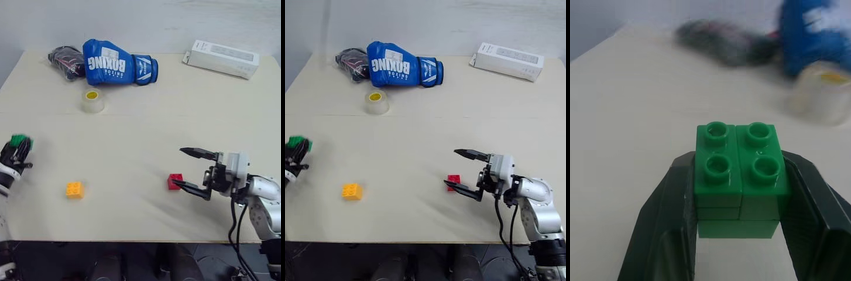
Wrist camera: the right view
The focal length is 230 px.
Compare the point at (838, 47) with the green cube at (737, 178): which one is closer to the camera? The green cube at (737, 178) is the nearer one.
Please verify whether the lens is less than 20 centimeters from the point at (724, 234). yes
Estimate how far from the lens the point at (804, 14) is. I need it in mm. The point at (804, 14) sits about 396 millimeters away.
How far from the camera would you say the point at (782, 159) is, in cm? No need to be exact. Roughly 8 centimeters.
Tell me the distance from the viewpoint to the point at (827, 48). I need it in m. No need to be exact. Maybe 0.36 meters.
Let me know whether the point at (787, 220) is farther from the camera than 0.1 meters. no
